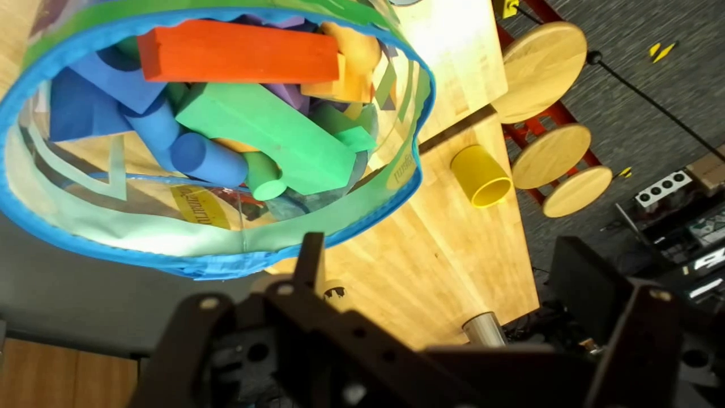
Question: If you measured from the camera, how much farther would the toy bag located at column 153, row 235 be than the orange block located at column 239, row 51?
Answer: Approximately 0.062 m.

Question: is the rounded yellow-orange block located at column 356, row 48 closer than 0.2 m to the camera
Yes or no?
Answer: No.

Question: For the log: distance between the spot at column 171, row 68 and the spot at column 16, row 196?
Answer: Approximately 0.126 m.

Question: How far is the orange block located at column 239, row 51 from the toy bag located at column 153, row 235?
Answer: Approximately 0.179 m.

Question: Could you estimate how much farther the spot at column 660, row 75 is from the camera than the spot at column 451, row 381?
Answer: Approximately 3.018 m.

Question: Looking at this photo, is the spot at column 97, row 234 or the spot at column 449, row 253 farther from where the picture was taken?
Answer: The spot at column 449, row 253.

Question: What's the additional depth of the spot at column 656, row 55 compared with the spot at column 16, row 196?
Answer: Approximately 2.639 m.

